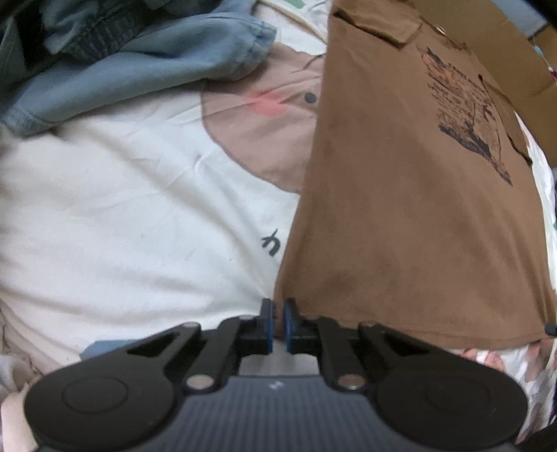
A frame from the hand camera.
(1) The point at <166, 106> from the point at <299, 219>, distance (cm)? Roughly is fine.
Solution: 13
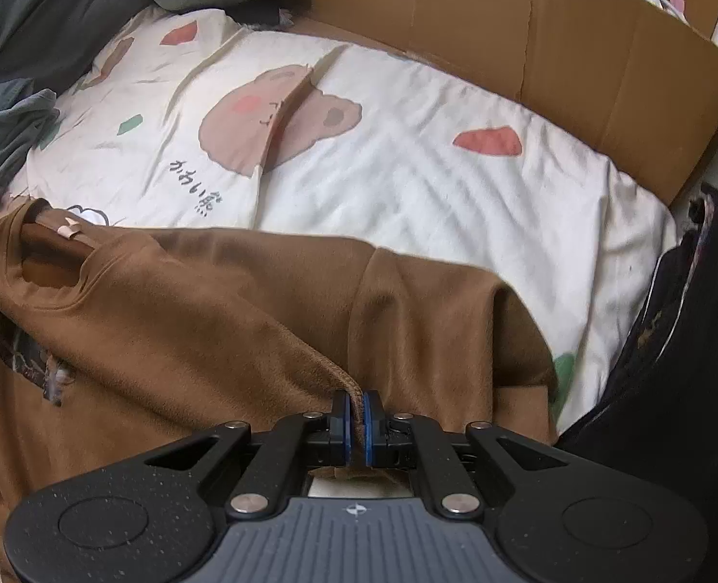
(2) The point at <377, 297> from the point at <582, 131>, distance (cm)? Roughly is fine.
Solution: 35
